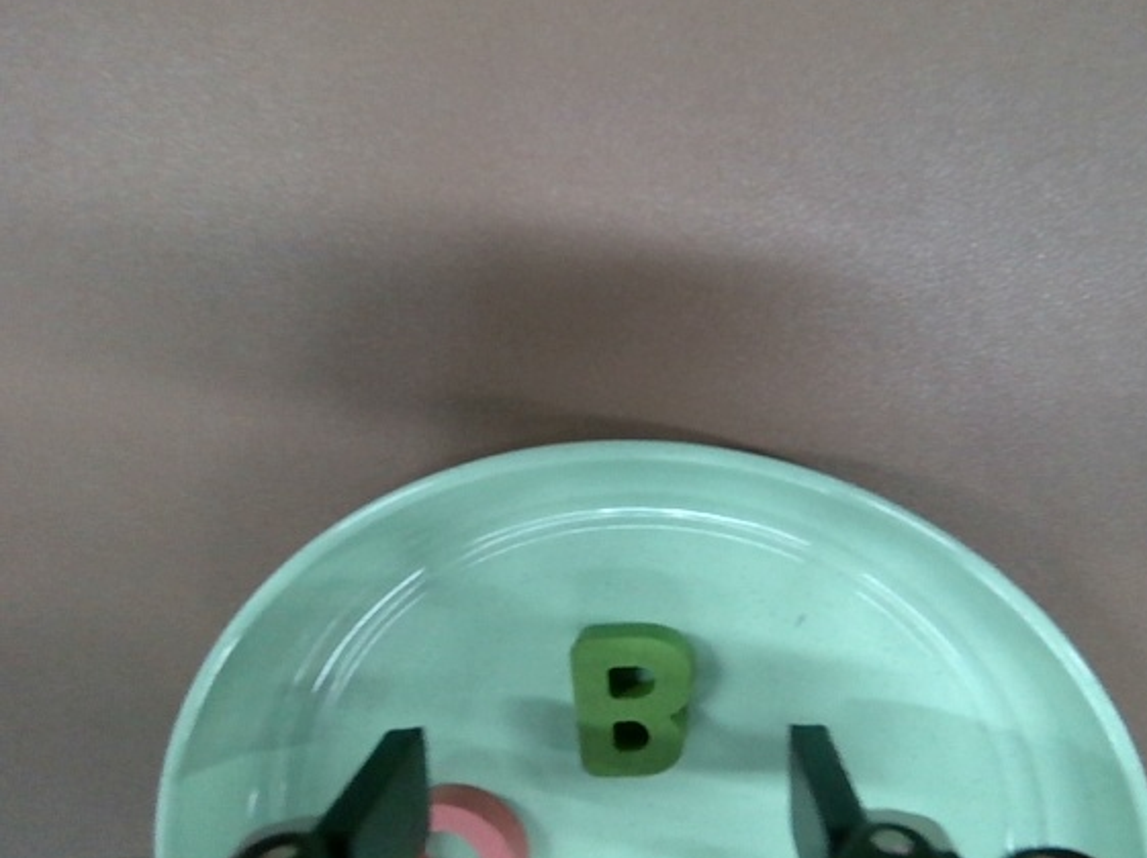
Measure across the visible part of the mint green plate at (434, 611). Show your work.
True size ≈ 17.0 cm
Opposite edges: (177, 719), (1090, 672)
Size in pixels = sqrt((1090 - 177)^2 + (719 - 672)^2) = 914 px
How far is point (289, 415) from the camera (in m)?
0.168
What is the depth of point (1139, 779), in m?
0.141
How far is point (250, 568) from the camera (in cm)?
17.6
